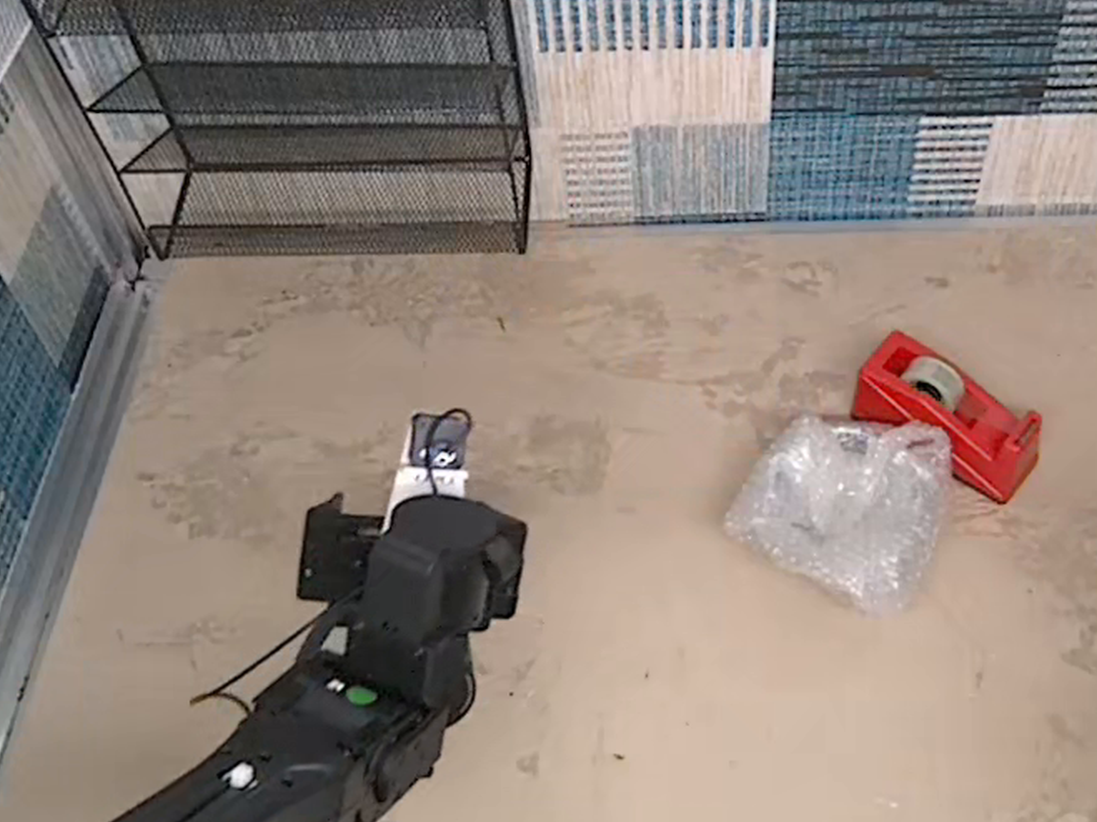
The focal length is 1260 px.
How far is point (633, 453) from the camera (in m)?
1.075
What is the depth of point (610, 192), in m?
1.237
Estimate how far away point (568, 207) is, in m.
1.250
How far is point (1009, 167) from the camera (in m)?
1.229
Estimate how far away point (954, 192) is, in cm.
125.2
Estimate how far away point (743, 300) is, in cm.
118.2
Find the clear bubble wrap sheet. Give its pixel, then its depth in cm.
(846, 510), 97.6 cm
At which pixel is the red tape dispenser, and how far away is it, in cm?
(996, 445), 100.7 cm
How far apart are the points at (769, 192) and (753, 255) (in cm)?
7.3
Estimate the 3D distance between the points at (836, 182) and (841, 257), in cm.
7.3
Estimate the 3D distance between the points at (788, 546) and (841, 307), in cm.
32.7
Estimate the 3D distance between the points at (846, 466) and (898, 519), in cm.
6.8
